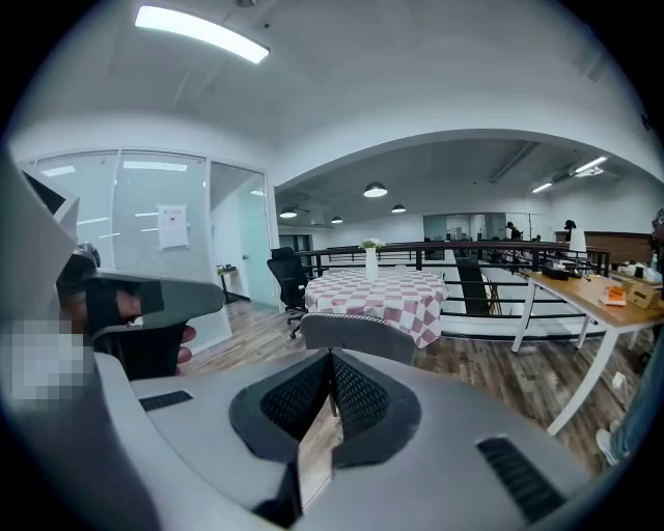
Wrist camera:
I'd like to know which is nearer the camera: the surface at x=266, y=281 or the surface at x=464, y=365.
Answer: surface at x=464, y=365
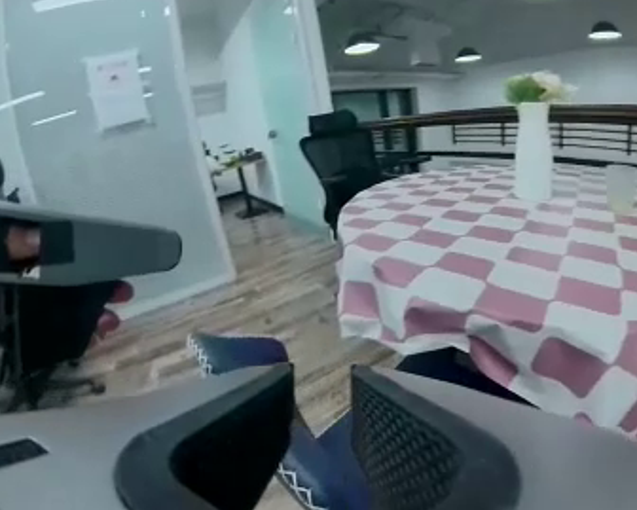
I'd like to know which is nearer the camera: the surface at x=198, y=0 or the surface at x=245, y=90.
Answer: surface at x=198, y=0
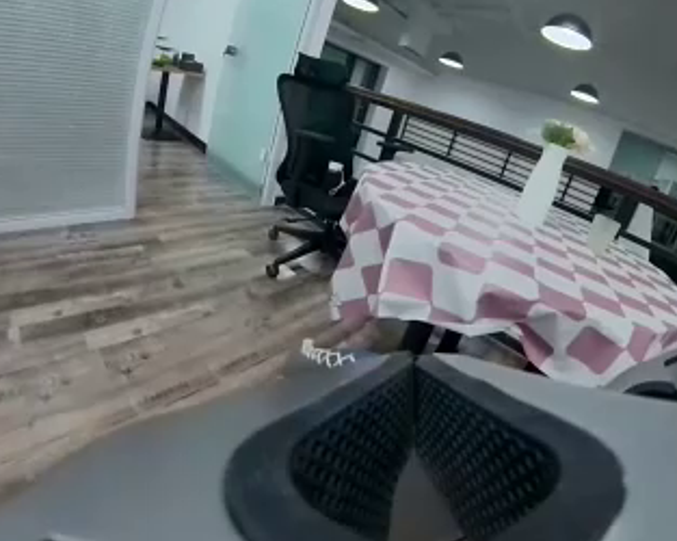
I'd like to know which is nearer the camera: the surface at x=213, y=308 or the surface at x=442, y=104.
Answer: surface at x=213, y=308
